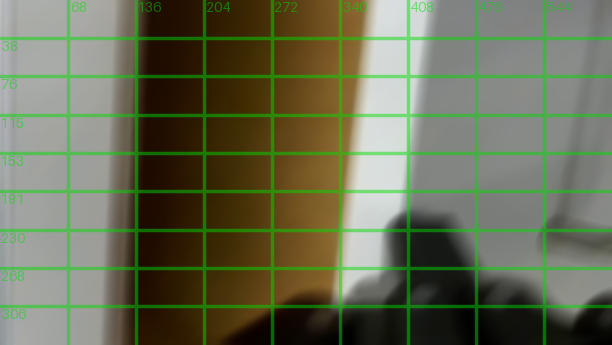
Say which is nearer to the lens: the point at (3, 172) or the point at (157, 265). point at (3, 172)
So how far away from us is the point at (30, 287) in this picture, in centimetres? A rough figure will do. 23
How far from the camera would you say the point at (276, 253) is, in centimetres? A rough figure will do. 36
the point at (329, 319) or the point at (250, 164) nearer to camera point at (329, 319)
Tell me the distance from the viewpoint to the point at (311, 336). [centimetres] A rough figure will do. 11
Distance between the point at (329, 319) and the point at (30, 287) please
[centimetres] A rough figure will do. 15
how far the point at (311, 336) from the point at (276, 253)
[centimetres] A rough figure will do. 24
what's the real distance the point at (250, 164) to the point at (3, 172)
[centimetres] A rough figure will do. 16
